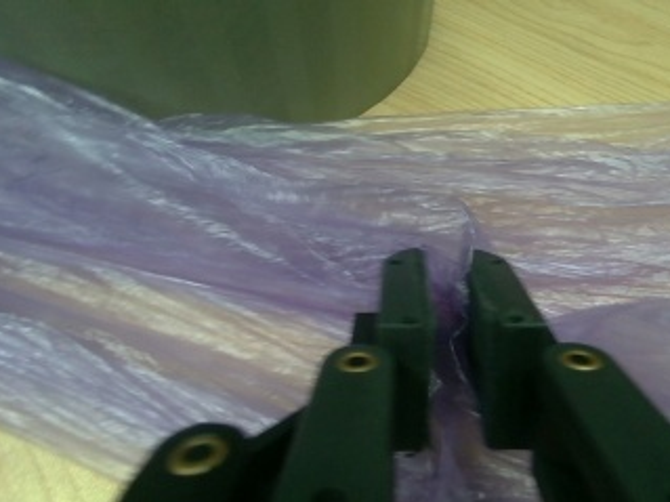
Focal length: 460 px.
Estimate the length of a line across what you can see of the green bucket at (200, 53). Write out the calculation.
True span ≈ 11.7 cm
Edges: (13, 60), (419, 60)
Span in pixels = 419 − 13 = 406 px
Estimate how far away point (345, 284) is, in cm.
10.2
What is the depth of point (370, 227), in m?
0.114
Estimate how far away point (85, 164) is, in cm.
11.6
